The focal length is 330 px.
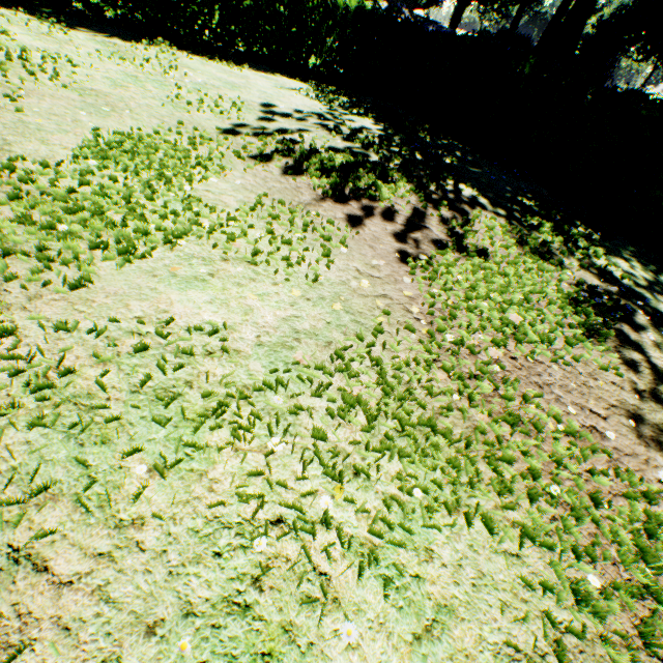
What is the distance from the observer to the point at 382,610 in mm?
1668

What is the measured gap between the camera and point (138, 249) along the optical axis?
2.97 meters

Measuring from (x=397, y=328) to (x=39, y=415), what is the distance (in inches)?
101

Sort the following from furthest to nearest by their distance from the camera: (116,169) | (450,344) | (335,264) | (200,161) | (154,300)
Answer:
(200,161) > (116,169) > (335,264) > (450,344) > (154,300)

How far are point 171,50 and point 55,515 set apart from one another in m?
12.0

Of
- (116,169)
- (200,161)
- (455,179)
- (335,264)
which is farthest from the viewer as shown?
(455,179)

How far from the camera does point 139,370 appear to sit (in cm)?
215

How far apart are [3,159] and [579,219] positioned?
9.83 m

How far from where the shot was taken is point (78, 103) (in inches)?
213

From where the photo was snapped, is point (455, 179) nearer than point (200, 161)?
No

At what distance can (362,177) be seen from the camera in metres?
5.68

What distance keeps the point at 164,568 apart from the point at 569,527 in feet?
7.69

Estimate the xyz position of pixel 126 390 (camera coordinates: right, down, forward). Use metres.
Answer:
(-1.28, 0.37, 2.07)

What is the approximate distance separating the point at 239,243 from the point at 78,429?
7.52ft

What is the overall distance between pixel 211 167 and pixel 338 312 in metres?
3.34

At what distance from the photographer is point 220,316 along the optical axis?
8.93 ft

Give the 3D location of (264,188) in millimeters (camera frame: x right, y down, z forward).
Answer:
(-957, -2054, 4746)

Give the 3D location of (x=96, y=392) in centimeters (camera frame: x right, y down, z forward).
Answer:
(-142, 37, 201)

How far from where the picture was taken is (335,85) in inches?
457

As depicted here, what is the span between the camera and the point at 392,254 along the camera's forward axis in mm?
4191

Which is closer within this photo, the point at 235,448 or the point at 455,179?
the point at 235,448

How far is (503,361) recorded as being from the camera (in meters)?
3.18
